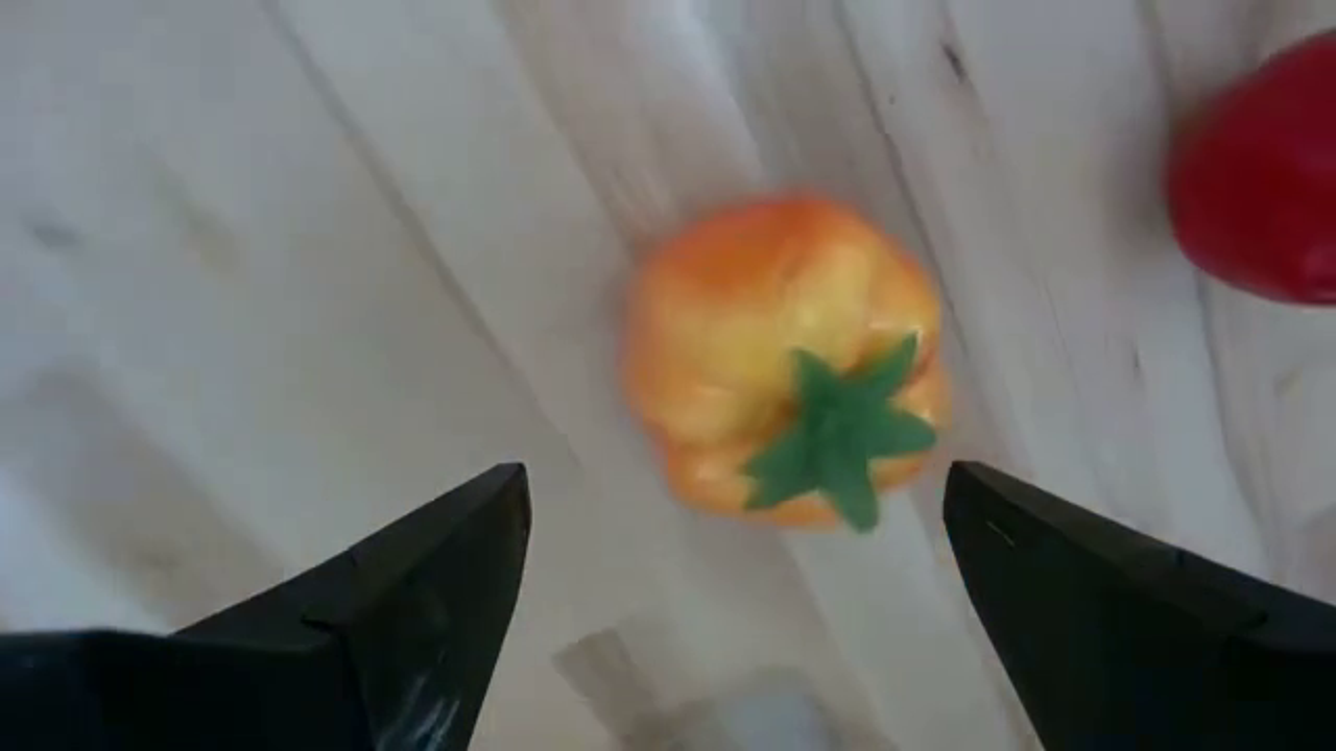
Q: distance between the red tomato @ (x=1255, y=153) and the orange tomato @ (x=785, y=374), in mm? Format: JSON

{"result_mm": 134}

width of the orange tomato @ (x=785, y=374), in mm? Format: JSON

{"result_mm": 71}

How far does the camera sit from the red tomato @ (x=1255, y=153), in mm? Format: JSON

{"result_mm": 163}

